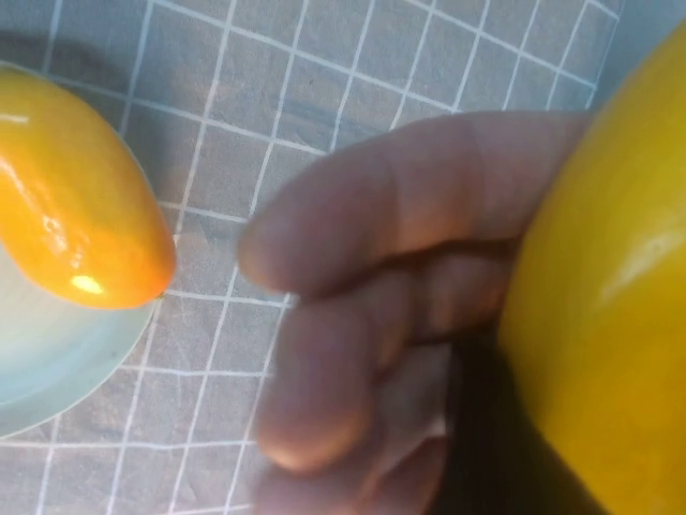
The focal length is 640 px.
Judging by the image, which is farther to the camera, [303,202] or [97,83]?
[97,83]

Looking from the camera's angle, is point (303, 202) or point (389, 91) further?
point (389, 91)

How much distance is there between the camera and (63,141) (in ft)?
0.88

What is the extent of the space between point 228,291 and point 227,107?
110 mm

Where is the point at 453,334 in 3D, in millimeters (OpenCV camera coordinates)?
(22, 13, 119)

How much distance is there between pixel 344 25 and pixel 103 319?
0.23 metres

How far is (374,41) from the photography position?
0.42 metres

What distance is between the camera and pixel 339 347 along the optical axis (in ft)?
0.31

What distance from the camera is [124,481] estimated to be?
388 millimetres

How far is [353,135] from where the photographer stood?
16.93 inches

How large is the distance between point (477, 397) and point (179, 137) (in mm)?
302

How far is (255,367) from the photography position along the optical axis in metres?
0.43

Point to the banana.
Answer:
(600, 312)

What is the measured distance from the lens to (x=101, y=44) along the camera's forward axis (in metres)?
0.32

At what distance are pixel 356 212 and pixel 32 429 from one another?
0.32m

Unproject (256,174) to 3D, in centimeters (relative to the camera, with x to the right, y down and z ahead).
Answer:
(-4.7, -5.5, 39.2)

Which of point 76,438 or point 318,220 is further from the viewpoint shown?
point 76,438

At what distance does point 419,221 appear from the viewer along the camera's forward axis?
101 millimetres
